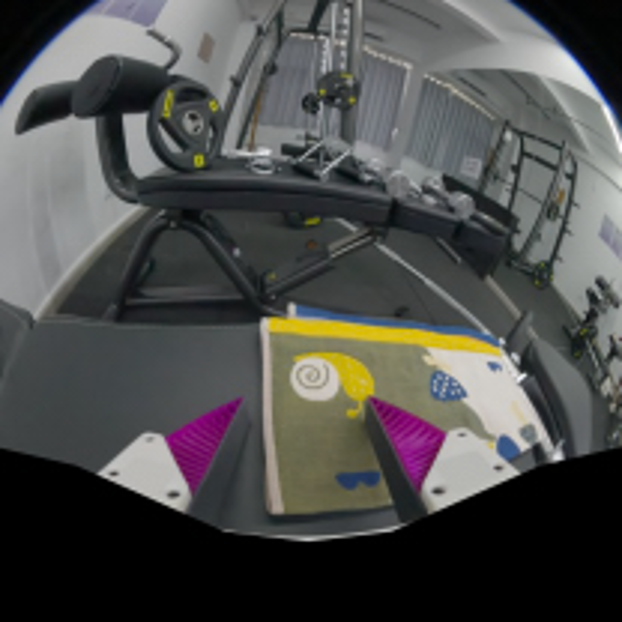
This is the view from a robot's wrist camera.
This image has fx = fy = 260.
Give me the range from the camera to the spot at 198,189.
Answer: 49 cm.
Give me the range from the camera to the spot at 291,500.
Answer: 14 cm.
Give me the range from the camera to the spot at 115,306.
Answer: 79 cm.
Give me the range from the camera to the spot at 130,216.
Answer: 140 cm.
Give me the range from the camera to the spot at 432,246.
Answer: 224 cm.
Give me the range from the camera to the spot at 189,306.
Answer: 90 cm.
